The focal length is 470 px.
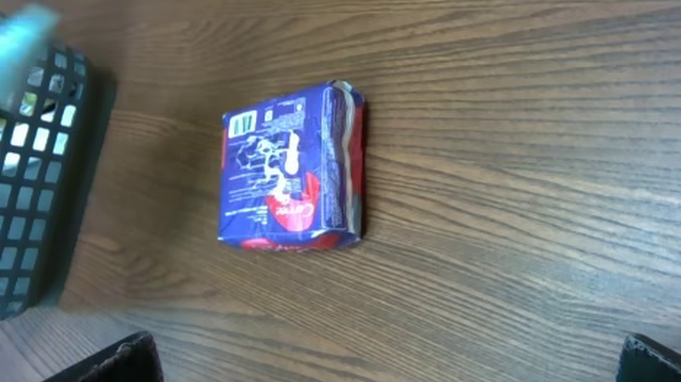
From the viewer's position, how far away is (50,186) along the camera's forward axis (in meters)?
0.614

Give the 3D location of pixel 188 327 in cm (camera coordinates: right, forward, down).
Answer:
(-15.2, 49.3, 13.8)

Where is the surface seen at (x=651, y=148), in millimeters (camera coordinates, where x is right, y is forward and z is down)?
(189, 268, -26)

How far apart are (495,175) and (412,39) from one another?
14.1 centimetres

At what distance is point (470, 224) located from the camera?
33.0 centimetres

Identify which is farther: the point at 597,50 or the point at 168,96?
the point at 168,96

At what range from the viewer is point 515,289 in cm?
30.3

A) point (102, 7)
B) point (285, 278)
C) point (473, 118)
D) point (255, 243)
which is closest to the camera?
point (473, 118)

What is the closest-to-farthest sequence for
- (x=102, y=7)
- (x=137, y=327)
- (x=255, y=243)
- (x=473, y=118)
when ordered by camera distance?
(x=473, y=118) < (x=255, y=243) < (x=137, y=327) < (x=102, y=7)

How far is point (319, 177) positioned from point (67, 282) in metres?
0.474

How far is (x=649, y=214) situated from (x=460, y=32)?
0.193m

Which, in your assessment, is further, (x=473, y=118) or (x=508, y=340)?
(x=473, y=118)

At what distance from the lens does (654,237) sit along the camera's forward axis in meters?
0.259

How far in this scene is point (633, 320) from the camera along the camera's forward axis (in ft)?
0.849

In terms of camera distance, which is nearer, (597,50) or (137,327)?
(597,50)

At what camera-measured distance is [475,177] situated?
0.335 metres

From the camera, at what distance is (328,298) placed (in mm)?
395

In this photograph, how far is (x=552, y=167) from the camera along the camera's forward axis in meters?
0.303

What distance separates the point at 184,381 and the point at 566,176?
0.406 metres

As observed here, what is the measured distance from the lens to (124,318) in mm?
561

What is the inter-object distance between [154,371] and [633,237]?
0.888 ft

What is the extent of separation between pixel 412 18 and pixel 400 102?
0.247 feet

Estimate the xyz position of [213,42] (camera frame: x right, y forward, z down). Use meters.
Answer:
(-0.145, 0.558, -0.172)
